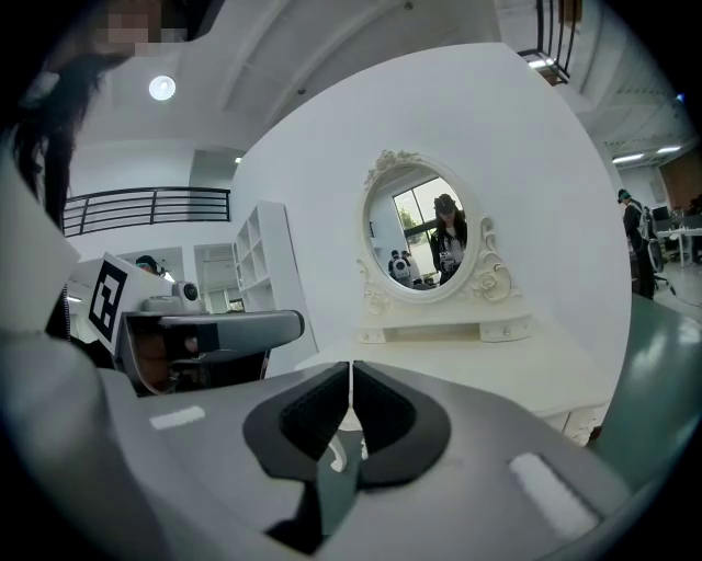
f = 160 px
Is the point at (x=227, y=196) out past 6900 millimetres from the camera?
No

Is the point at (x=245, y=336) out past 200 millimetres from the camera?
No

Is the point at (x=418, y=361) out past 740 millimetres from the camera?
No

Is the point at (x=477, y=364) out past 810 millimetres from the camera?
No

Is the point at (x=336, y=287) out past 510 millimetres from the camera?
Yes

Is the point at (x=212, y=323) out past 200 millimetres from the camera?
No

